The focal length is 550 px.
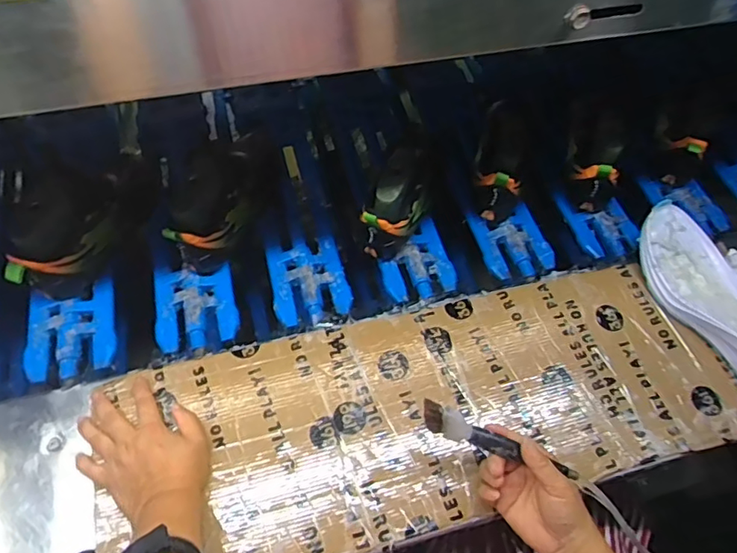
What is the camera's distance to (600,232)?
2.529 ft

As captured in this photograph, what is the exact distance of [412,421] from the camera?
573 mm

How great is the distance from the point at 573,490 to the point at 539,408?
110 millimetres

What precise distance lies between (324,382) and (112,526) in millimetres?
235

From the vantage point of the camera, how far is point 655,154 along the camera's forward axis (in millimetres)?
789

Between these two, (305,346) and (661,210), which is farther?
(661,210)

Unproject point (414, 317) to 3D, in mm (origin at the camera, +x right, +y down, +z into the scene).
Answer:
(54, 48, 637)

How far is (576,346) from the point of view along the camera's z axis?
631 mm

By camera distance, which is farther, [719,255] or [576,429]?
[719,255]

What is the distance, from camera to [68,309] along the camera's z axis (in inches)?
26.12

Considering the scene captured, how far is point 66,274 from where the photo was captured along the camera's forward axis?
2.060 ft

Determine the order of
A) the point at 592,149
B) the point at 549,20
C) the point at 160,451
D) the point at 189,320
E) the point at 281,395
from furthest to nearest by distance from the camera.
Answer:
the point at 592,149
the point at 189,320
the point at 281,395
the point at 160,451
the point at 549,20

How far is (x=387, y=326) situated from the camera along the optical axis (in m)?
0.630

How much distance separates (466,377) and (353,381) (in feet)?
0.410

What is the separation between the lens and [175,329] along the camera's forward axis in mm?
657

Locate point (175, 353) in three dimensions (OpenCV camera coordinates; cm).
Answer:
(-22.0, 8.8, 63.4)

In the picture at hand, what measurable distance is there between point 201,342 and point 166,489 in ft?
0.623

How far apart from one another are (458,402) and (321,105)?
0.484 metres

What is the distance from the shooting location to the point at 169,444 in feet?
1.697

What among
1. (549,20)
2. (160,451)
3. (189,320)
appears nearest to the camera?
(549,20)

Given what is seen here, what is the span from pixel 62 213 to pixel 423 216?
43.3cm

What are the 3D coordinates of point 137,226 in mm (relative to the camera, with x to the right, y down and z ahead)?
(-319, -70, 772)
